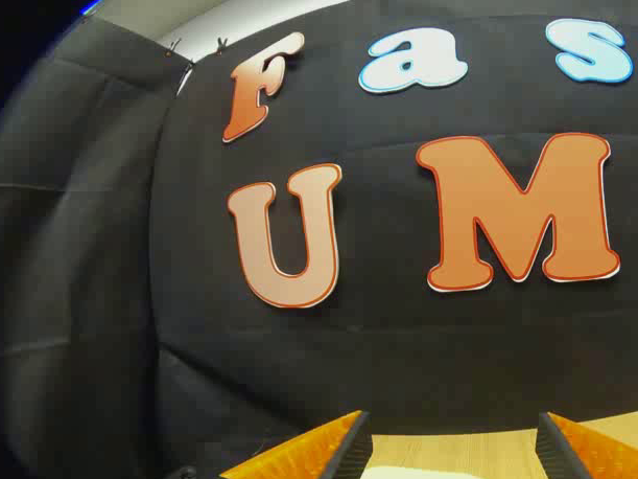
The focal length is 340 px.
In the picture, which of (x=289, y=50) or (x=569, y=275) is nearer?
(x=569, y=275)

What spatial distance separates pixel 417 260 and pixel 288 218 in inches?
11.36

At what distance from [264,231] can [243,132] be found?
28.7 cm

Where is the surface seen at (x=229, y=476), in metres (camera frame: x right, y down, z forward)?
(-0.042, 0.085, 0.086)

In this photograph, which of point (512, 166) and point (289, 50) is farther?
point (289, 50)

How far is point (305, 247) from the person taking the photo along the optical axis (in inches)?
27.31

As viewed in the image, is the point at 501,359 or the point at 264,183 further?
the point at 264,183

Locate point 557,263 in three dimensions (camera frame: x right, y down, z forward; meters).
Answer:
(0.409, 0.038, 0.471)

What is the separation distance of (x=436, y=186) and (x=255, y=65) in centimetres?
64.6

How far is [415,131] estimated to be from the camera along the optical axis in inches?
23.82

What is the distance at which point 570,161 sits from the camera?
46.6 cm

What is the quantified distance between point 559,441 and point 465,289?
0.506m

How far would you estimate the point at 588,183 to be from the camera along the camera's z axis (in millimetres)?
450

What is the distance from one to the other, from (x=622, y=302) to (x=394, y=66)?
0.732 metres

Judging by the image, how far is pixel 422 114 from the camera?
600 millimetres

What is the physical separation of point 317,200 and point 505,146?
1.250 ft

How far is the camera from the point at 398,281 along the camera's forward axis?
61.3 cm

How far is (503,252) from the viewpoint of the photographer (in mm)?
518

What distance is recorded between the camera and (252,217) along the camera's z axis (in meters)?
0.753

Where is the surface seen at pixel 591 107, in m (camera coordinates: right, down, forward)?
(0.481, -0.327, 0.445)

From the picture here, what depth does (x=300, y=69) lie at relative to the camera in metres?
0.738
